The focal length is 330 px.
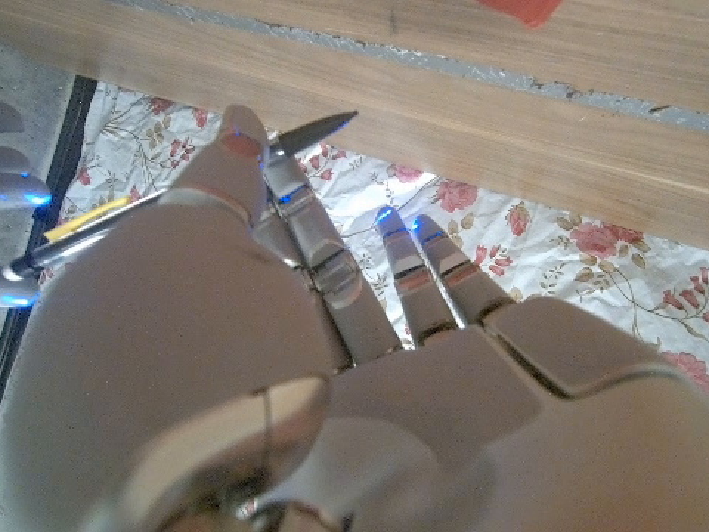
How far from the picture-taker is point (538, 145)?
0.323 m

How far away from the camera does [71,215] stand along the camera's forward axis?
69.4 centimetres

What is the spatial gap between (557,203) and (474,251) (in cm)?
12.8

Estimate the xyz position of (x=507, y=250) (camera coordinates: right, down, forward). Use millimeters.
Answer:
(227, -21, 474)

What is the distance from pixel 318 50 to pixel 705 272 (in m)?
0.561

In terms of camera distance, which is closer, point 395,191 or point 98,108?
point 395,191

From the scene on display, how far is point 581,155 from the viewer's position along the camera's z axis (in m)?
0.312

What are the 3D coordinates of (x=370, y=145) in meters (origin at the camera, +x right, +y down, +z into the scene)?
(0.025, -0.163, 0.492)

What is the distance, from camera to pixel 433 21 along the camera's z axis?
0.222 meters

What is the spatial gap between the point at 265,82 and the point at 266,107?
86 mm

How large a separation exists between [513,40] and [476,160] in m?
0.208

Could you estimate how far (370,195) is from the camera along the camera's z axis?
1.775 ft

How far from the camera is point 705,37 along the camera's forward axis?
0.162m

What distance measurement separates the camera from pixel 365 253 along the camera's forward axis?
536 mm

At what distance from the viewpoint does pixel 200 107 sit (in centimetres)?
61.1

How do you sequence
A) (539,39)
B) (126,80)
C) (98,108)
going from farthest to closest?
(98,108), (126,80), (539,39)
